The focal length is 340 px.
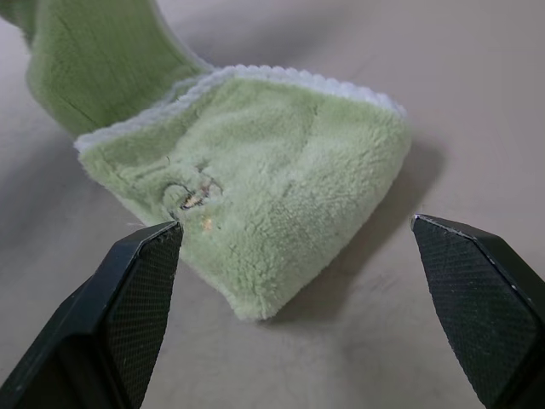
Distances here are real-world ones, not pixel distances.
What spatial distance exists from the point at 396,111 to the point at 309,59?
11.2 cm

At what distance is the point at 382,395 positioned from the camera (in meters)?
0.115

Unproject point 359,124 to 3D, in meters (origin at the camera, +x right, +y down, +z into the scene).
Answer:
(0.040, -0.035, 0.148)

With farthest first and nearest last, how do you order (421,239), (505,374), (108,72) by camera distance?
(108,72) → (421,239) → (505,374)

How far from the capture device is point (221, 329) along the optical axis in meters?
0.139

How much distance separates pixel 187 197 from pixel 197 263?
0.031 metres

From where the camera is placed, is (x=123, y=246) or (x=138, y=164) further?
(x=138, y=164)

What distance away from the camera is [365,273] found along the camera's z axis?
0.453 ft

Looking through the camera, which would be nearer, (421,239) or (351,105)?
(421,239)

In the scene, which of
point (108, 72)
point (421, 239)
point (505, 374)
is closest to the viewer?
point (505, 374)

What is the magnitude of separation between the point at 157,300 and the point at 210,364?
2.71 inches

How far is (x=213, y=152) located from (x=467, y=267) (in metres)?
0.123

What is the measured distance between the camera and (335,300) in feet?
0.446

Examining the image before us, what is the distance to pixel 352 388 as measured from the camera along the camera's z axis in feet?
0.391

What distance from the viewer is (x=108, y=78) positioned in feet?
0.679

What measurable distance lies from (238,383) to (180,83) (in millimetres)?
182

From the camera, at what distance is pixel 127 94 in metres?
0.216

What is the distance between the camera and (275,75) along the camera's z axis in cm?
18.3

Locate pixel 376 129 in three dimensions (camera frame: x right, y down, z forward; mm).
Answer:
(46, -32, 144)

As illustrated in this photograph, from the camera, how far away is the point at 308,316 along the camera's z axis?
0.135 metres

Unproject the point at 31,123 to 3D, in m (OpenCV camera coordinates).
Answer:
(-0.199, -0.068, 0.278)
